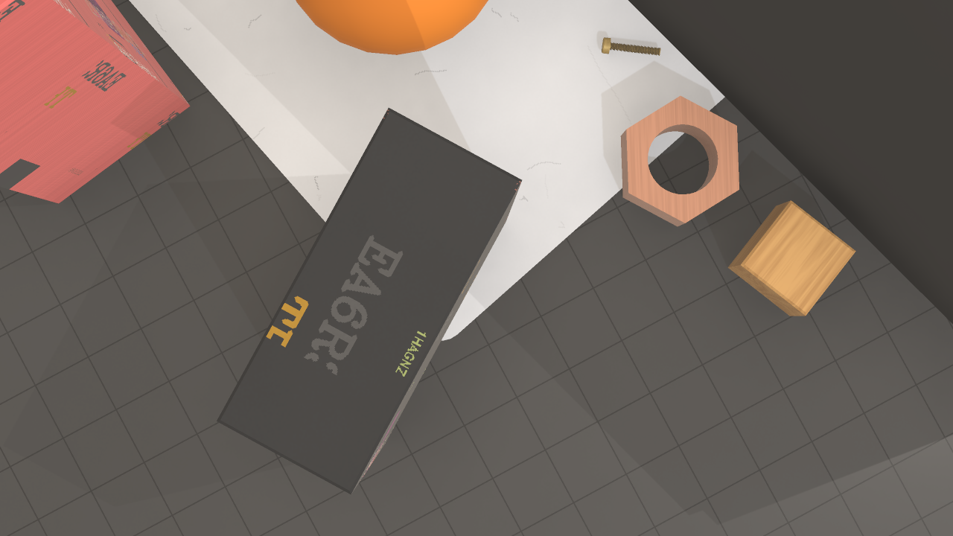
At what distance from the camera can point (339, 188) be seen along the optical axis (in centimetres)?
56.9

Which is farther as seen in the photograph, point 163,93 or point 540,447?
point 540,447

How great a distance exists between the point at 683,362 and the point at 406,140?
0.20 m

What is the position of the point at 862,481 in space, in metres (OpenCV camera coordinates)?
(0.138, 0.076, 0.567)

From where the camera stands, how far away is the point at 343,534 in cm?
56.5

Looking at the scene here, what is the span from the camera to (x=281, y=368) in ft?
1.30

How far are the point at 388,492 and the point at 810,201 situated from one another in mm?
184

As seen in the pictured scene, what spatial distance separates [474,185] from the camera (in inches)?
15.71

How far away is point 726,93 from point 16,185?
0.807 feet

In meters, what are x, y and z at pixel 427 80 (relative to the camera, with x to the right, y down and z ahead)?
(-0.018, -0.068, 0.570)

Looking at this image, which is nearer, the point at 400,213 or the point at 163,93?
the point at 400,213

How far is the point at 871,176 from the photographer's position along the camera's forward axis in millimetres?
500

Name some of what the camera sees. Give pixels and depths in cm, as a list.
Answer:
- bolt (626, 48): 56.7 cm
- box (371, 301): 39.8 cm

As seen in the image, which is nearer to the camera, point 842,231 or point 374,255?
point 374,255

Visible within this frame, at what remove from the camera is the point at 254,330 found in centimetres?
56.8

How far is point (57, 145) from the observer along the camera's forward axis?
0.50 meters

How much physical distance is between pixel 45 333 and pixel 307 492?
4.32 inches

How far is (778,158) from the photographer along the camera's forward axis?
571 millimetres
